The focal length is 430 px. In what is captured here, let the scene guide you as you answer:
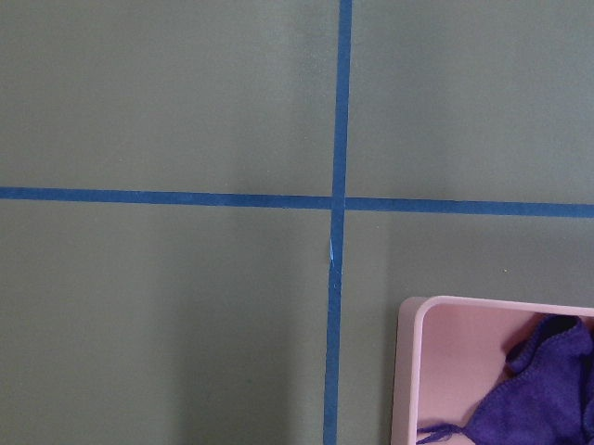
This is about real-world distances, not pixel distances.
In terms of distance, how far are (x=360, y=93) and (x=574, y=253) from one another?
203mm

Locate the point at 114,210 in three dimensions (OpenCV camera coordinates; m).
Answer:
(-0.149, -0.008, 0.348)

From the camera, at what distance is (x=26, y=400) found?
0.341 meters

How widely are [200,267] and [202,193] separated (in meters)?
0.059

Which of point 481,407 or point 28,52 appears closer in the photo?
point 481,407

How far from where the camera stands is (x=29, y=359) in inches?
13.52

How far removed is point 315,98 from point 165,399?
264 millimetres

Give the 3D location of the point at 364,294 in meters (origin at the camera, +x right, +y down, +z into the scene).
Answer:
(0.051, 0.056, 0.329)

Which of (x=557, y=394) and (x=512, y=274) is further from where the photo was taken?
(x=512, y=274)

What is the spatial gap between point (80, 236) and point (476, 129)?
326mm

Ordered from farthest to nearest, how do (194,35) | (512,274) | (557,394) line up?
(194,35), (512,274), (557,394)

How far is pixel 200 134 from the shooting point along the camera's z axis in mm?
347

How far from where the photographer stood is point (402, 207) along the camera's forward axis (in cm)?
33.2

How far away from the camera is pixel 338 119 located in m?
0.341

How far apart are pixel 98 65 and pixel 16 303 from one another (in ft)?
0.680

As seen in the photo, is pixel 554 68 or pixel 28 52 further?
pixel 28 52

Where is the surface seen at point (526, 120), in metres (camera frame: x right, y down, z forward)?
(0.176, -0.077, 0.330)

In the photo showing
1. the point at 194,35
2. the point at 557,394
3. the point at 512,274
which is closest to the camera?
the point at 557,394

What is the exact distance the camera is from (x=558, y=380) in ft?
0.961

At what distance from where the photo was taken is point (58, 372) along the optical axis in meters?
0.341

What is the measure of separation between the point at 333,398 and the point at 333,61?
263mm

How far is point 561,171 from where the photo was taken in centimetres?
32.6

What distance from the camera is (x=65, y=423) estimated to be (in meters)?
0.337
